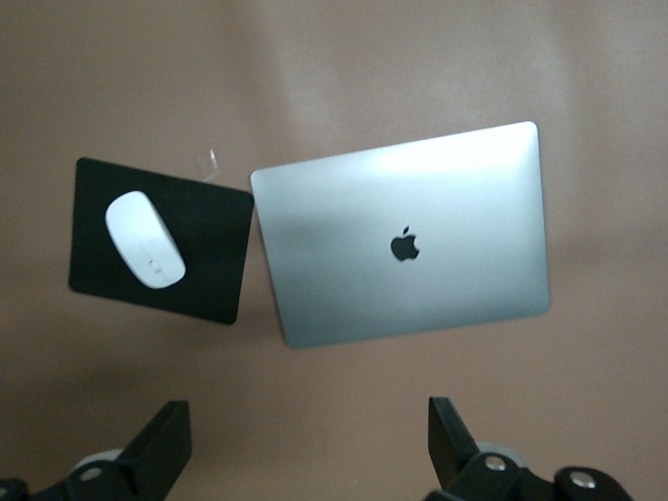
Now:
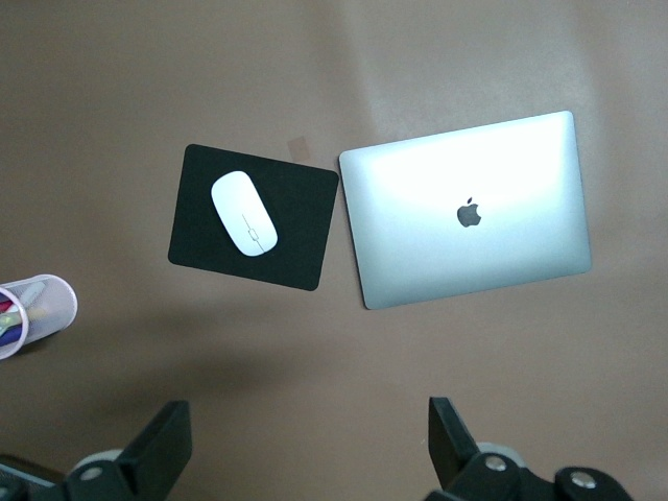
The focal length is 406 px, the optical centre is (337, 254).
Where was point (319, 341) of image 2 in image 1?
[240, 379]
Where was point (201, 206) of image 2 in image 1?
[98, 230]
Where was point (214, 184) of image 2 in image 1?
[110, 206]
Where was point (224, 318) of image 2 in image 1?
[135, 352]
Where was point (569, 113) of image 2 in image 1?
[533, 124]
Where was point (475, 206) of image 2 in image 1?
[412, 237]
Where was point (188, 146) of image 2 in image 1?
[79, 160]
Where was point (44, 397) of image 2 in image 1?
out of view
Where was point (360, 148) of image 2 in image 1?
[277, 166]
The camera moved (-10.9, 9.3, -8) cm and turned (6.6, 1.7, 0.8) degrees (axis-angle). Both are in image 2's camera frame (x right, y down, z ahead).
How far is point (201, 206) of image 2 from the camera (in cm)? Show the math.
Same point in image 1: (98, 230)
Lens distortion: small
Without the rotation = (98, 230) rotated by (-6.6, -1.7, -0.8) degrees = (81, 280)
Parallax in x = 81 − 201 = -120 px
Pixels from centre = 81 − 337 = -256 px
Depth = (focal length × move right − pixels from centre × move ahead) ÷ parallax = (406 × (-10.9) − (-256) × (-8)) ÷ (-120) = (-4425.4 − 2048) ÷ (-120) = -6473.4 ÷ (-120) = 53.9 cm
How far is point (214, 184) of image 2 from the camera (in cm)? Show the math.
Same point in image 1: (110, 206)
Lens distortion: small
Without the rotation = (110, 206) rotated by (-6.6, -1.7, -0.8) degrees = (95, 256)
Parallax in x = 95 − 214 = -119 px
Pixels from centre = 95 − 337 = -242 px
Depth = (focal length × move right − pixels from centre × move ahead) ÷ parallax = (406 × (-10.9) − (-242) × (-8)) ÷ (-119) = (-4425.4 − 1936) ÷ (-119) = -6361.4 ÷ (-119) = 53.5 cm
